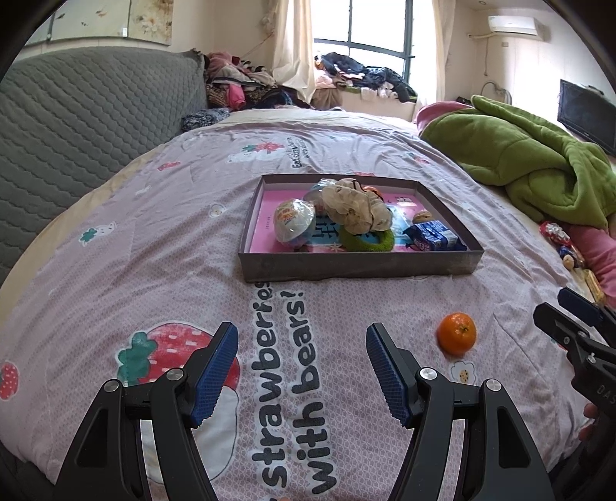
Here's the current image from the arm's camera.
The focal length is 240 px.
- What's the camera depth reading for the foil egg near column 295, row 222 (inches)? Digits only.
= 10
- What's the distance from my viewpoint to the beige scrunchie near column 356, row 206 (inches)? Digits only.
= 9
- Given 7.3 inches, is the blue packet near column 433, row 235 nearer the camera than that? (Y/N)
= N
- how far the beige scrunchie near column 356, row 206 from pixel column 335, row 468
Report lengths in inches. Digits only.
= 9
- distance camera the loose orange near column 457, row 333
Report lengths in inches. Digits only.
= 7
- ok so pixel column 323, row 61 and the shallow grey box near column 358, row 264, which one is further away from the camera in this shot
= pixel column 323, row 61
- Depth to pixel column 335, row 468, please. Report lengths in inches. Digits only.
= 4
